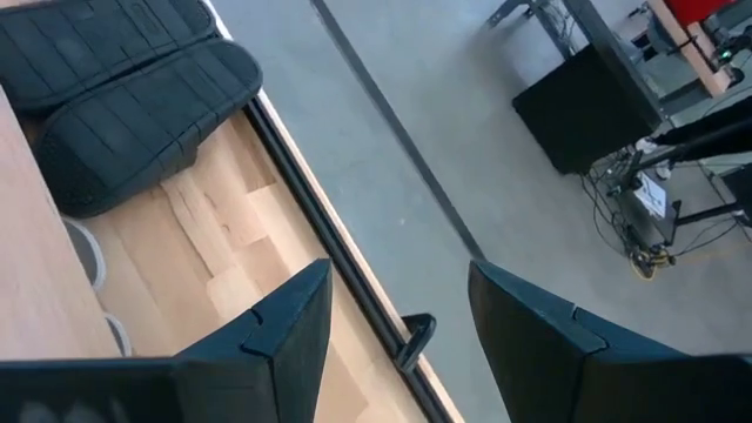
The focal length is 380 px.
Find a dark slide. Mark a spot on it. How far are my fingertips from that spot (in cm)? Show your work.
Where the fingertips would meet: at (411, 273), depth: about 10.9 cm
Dark slide: at (123, 135), depth: about 34.1 cm
Ahead = object depth - fingertip depth = 34.1 - 10.9 = 23.2 cm
Right of the fingertips: about -23.7 cm
Down from the fingertips: about -8.4 cm
Distance = sqrt(ahead^2 + right^2 + down^2) = sqrt(23.2^2 + (-23.7)^2 + (-8.4)^2) = 34.2 cm
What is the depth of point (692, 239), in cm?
289.0
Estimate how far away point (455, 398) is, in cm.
148.2
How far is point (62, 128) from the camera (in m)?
0.326
